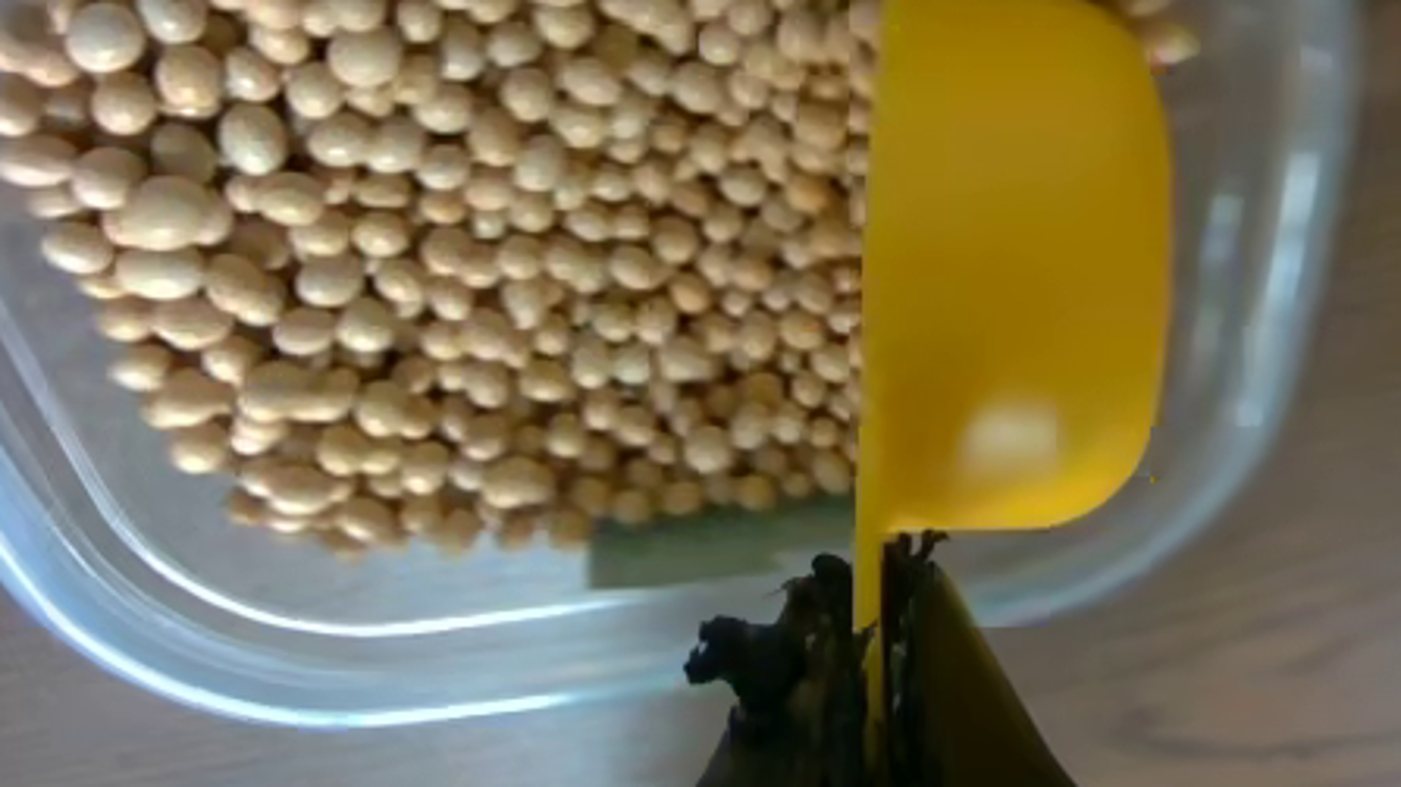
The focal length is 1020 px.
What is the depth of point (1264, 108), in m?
0.121
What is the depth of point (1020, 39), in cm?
10.3
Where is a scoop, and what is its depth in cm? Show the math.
Pixel: (1020, 136)
Endpoints: (862, 305), (1165, 313)
Apparent span = sqrt((1165 - 862)^2 + (313 - 305)^2) = 303 px
True span: about 3.1 cm
Depth = focal length * true span / apparent span = 1020 * 3.1 / 303 = 10.4 cm
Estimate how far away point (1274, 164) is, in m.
0.124
